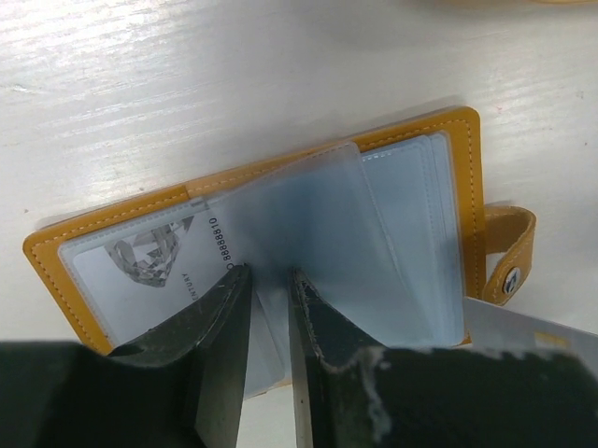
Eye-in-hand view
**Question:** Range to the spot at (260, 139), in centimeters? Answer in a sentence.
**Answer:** The depth of the spot at (260, 139) is 13.8 cm.

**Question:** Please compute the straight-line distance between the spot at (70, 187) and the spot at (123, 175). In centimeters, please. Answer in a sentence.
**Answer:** The distance separating the spot at (70, 187) and the spot at (123, 175) is roughly 1.9 cm.

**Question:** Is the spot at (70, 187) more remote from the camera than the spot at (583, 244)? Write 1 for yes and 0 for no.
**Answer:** 0

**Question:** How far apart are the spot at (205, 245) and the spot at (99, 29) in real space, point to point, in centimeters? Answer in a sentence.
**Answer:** The Euclidean distance from the spot at (205, 245) to the spot at (99, 29) measures 7.4 cm.

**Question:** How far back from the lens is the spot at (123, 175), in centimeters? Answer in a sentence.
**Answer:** In camera coordinates, the spot at (123, 175) has a depth of 13.6 cm.

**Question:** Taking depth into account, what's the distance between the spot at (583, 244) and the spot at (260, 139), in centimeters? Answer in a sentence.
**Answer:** The distance from the spot at (583, 244) to the spot at (260, 139) is 14.7 cm.

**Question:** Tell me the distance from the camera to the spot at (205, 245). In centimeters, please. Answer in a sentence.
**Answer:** Measured from the camera, the spot at (205, 245) is 14.1 cm away.

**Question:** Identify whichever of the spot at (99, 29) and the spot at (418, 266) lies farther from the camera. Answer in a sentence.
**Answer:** Of the spot at (99, 29) and the spot at (418, 266), the one sitting further away is the spot at (418, 266).

